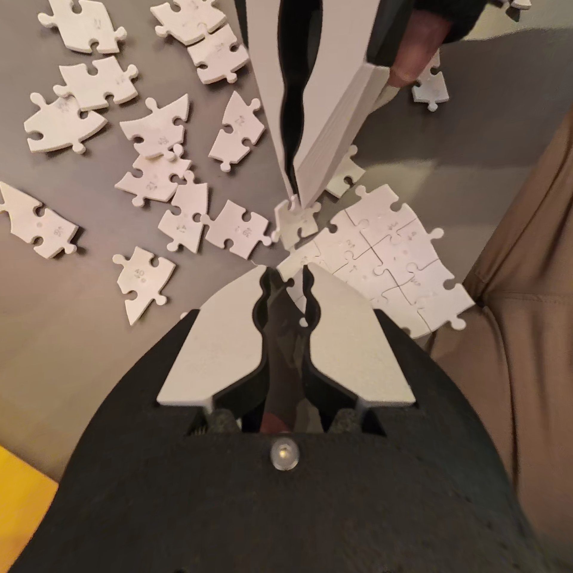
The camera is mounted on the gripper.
What's the depth of the spot at pixel 332,158 in this frame? I need it in centimetres. Roughly is fine. About 10 centimetres
Would the spot at pixel 492,24 be more than 38 centimetres from the camera in this shot? Reply YES or NO. NO
Determine whether the spot at pixel 278,8 is positioned farther from the camera than the spot at pixel 400,272. Reply YES or NO. NO
depth check: the spot at pixel 433,447 vs the spot at pixel 240,23, which is farther The spot at pixel 240,23
distance the spot at pixel 332,158 and the spot at pixel 400,272
I need it in centimetres. Roughly is fine. About 7 centimetres
